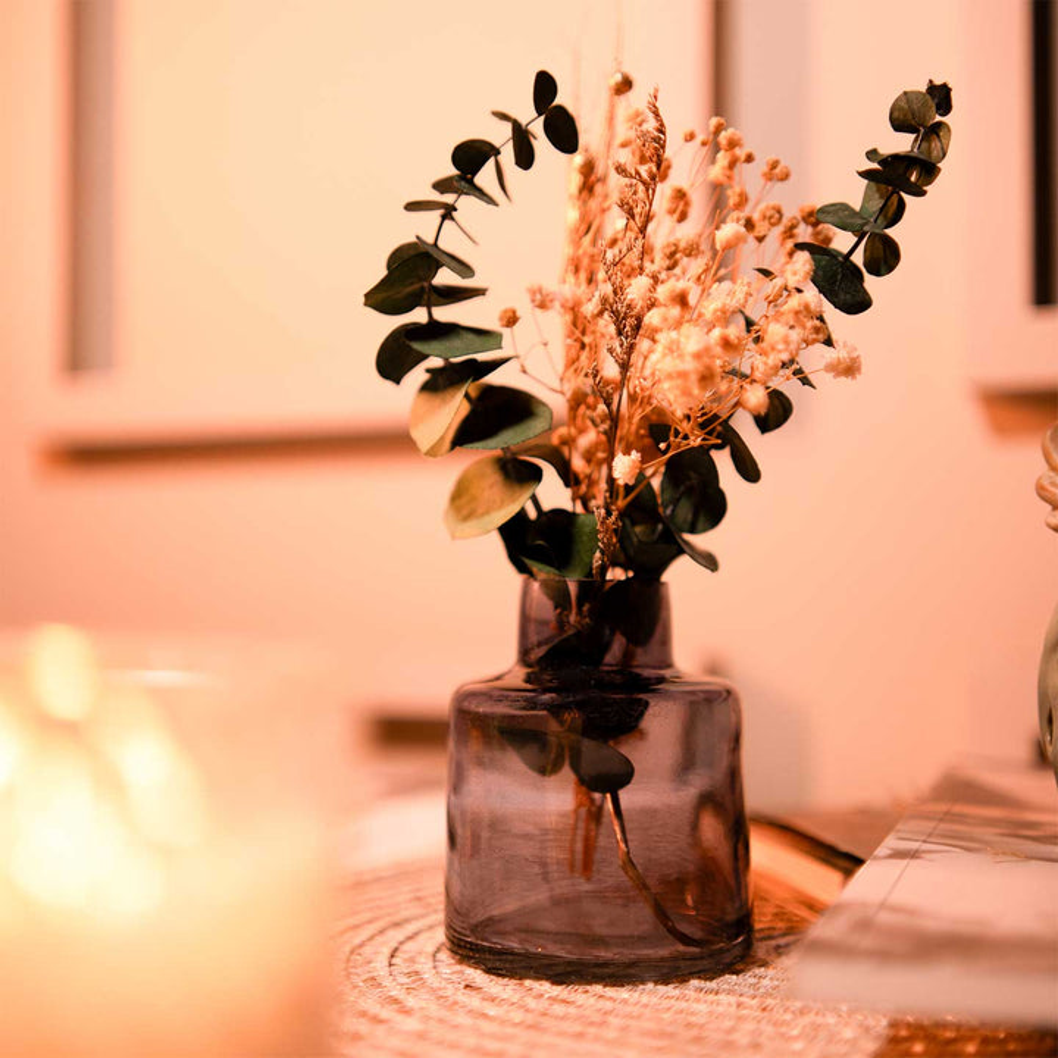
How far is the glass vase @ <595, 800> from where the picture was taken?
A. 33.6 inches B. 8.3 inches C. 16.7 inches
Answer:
C. 16.7 inches
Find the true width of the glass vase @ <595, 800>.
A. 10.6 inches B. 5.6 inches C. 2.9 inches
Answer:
C. 2.9 inches
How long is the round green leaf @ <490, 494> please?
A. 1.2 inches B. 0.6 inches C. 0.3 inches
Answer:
A. 1.2 inches
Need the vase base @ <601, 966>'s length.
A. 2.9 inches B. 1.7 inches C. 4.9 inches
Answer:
A. 2.9 inches
